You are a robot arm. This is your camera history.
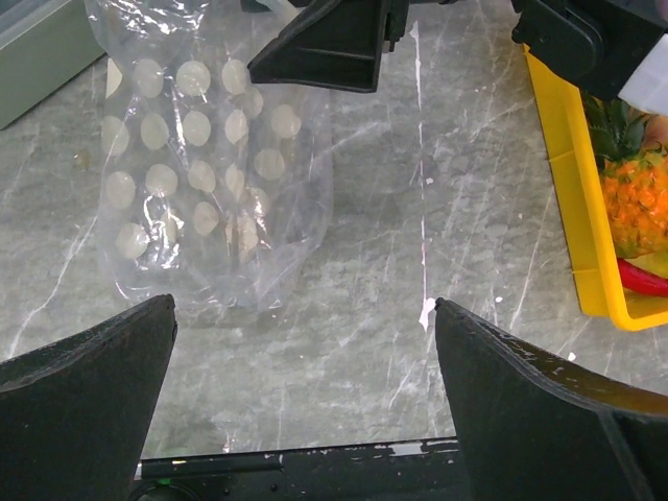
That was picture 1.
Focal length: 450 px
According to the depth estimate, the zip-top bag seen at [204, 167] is 16.0 inches from the camera.
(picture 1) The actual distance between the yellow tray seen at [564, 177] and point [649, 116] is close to 3.8 inches.
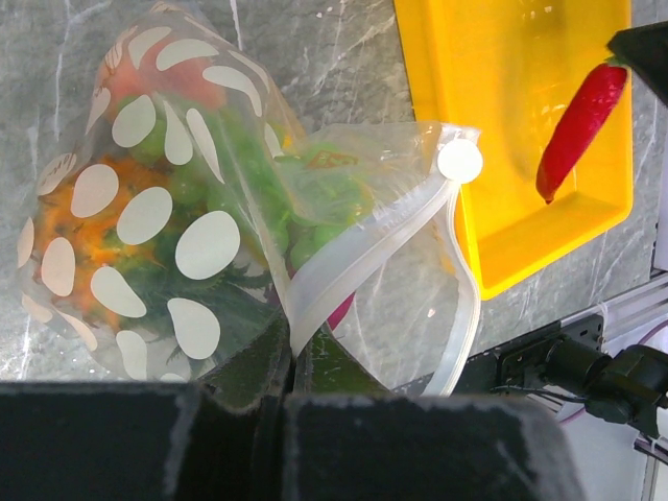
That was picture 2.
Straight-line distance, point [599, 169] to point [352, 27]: 13.3 inches.
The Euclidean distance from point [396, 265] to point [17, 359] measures 12.7 inches.
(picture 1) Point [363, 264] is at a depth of 17.2 inches.
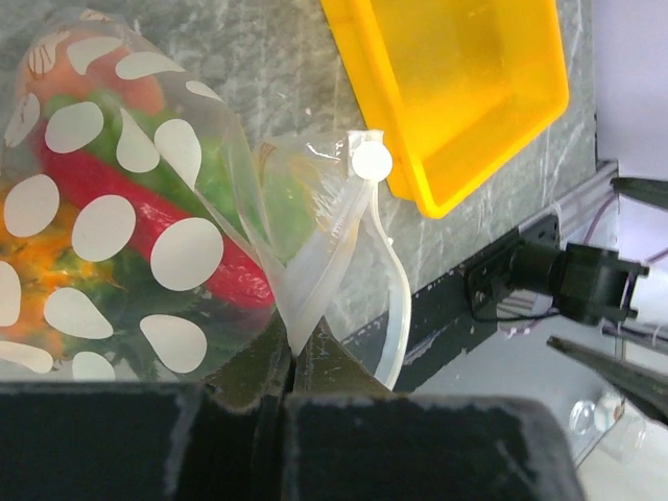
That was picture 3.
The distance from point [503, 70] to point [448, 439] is 22.7 inches.
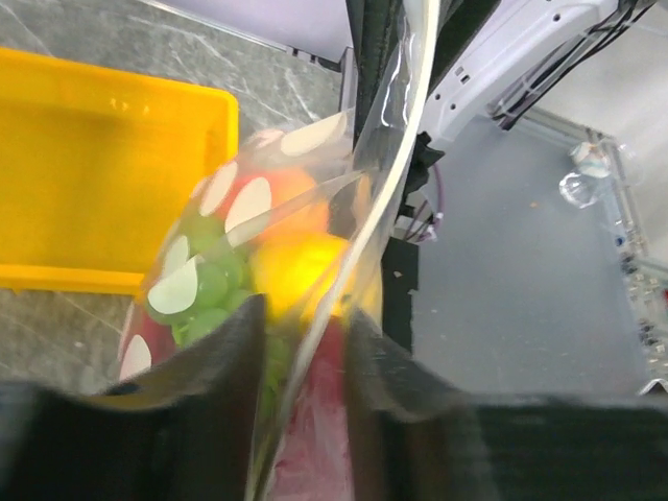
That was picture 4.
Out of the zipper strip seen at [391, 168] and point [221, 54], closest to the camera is the zipper strip seen at [391, 168].
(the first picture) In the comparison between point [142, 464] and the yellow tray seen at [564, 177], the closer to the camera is point [142, 464].
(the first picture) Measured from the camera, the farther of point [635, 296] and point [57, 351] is point [635, 296].
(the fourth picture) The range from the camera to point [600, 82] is 35.5 inches.
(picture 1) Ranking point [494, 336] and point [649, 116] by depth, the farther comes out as point [649, 116].
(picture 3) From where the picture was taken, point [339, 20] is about 14.4 inches away.
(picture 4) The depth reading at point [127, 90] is 19.1 inches.
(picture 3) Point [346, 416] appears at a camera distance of 1.3 inches.
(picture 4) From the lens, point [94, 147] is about 19.4 inches away.
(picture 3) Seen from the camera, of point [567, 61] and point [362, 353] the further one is point [567, 61].
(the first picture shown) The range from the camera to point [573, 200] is 18.8 inches.
